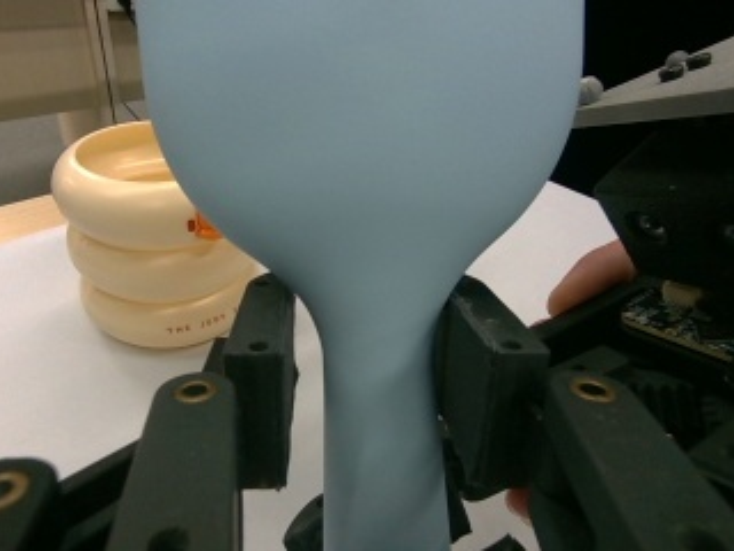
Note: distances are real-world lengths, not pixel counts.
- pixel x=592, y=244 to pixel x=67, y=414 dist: 398 millimetres
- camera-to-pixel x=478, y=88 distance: 78 millimetres
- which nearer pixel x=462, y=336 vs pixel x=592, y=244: pixel x=462, y=336
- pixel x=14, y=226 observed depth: 386 millimetres
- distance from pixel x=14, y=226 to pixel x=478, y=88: 436 millimetres
